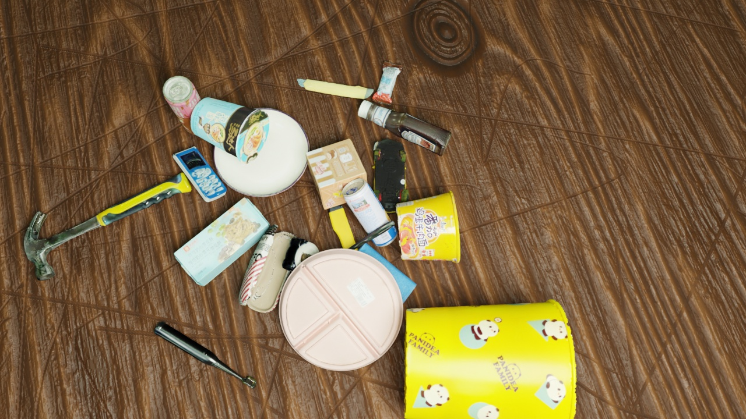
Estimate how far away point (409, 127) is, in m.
1.076
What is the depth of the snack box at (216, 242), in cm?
102.7
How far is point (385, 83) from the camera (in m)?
1.141
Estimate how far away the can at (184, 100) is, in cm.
105.0
